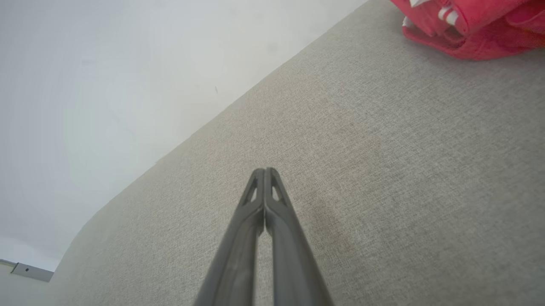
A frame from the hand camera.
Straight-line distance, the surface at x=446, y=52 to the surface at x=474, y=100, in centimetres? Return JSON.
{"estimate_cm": 5}

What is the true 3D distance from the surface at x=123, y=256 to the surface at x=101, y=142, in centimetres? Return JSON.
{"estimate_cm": 50}

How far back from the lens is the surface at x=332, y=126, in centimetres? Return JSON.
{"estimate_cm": 19}

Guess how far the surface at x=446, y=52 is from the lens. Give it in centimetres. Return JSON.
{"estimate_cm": 16}

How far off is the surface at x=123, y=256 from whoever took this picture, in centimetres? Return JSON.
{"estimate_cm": 27}

